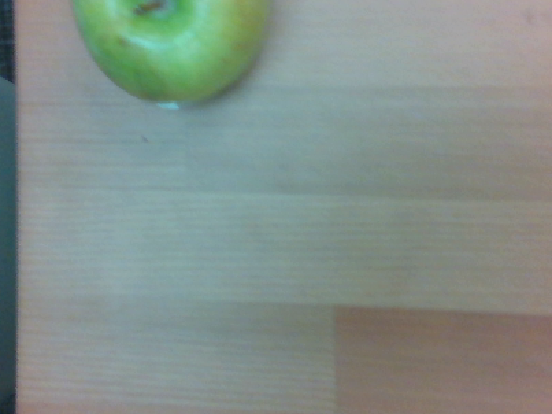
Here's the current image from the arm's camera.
Locate an apple and estimate the distance from the camera (cm). -> (169,0), 30.2 centimeters
At what distance from the camera does the point at (84,199) appear? Tell me briefly. -> That's 34.7 centimeters.
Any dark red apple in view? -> no
